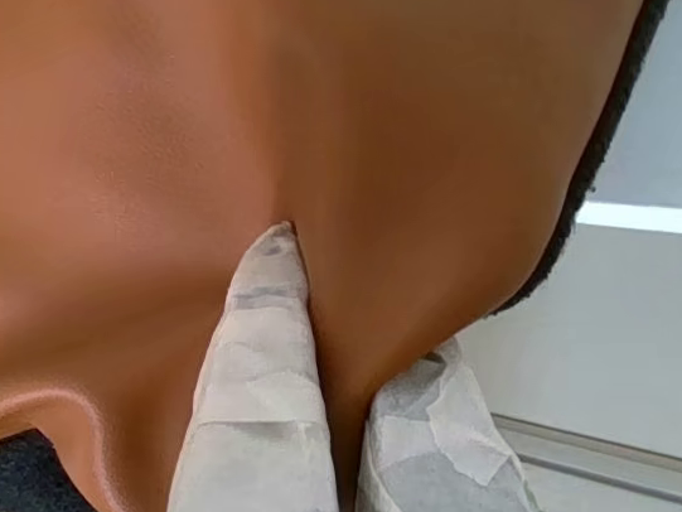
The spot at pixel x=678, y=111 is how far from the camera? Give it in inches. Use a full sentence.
The spot at pixel x=678, y=111 lies at roughly 10.1 inches from the camera.
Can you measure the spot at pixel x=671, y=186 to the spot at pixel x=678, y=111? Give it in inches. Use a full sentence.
The straight-line distance between the spot at pixel x=671, y=186 and the spot at pixel x=678, y=111 is 0.9 inches.
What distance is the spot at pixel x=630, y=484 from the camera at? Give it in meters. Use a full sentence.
From the viewpoint of this photo, the spot at pixel x=630, y=484 is 0.663 meters away.
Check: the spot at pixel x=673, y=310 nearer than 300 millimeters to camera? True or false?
false
